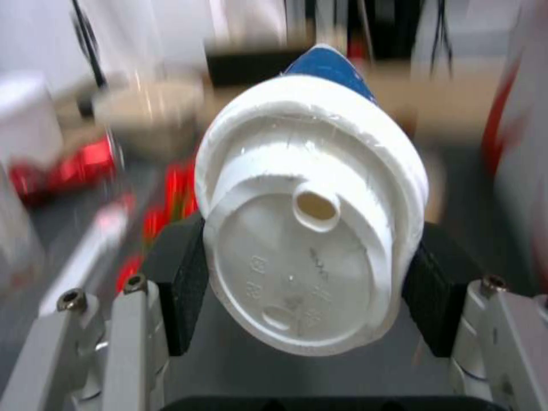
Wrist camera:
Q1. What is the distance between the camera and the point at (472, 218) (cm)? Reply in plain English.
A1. The point at (472, 218) sits 27.9 cm from the camera.

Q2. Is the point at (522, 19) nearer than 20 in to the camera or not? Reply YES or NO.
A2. YES

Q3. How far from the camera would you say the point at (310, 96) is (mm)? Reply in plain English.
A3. Relative to the camera, the point at (310, 96) sits at a depth of 87 mm.

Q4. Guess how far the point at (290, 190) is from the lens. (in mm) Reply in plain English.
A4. The range from the camera to the point at (290, 190) is 88 mm.

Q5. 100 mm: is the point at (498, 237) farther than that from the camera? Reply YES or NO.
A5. YES

